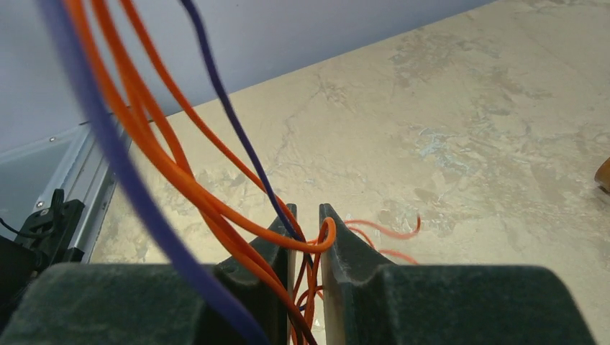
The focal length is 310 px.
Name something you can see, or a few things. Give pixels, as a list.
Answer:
- dark purple strand (237, 129)

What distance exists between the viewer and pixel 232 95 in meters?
0.455

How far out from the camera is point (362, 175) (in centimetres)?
29.1

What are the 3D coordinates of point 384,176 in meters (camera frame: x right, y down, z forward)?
(0.067, -0.001, 0.283)

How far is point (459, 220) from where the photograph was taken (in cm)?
23.6

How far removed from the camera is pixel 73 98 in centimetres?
48.0

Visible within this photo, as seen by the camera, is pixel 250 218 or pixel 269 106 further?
pixel 269 106

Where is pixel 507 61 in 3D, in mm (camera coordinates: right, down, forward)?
(215, -127, 337)

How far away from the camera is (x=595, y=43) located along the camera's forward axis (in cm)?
31.8

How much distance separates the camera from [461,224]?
233 mm

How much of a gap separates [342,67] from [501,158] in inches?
9.47

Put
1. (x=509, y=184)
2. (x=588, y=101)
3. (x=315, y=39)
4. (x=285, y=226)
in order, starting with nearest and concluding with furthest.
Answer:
1. (x=285, y=226)
2. (x=509, y=184)
3. (x=588, y=101)
4. (x=315, y=39)

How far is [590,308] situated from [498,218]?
0.232ft

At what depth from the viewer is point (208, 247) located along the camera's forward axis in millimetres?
284

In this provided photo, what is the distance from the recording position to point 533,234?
0.702 feet

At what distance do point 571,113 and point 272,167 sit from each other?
279 millimetres

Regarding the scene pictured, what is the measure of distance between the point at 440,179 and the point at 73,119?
562mm

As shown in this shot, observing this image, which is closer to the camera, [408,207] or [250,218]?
[408,207]
